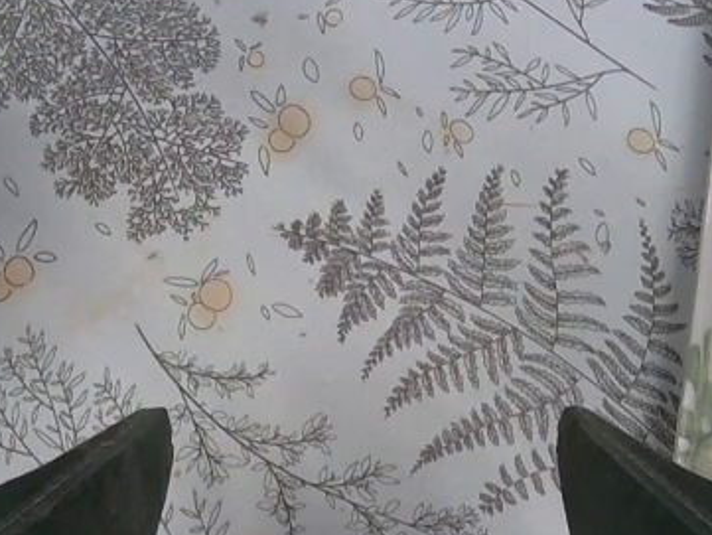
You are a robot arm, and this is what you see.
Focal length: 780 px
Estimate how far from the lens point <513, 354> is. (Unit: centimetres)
22.7 cm.
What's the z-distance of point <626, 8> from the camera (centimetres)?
25.4 cm.
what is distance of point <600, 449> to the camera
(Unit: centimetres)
11.8 cm.
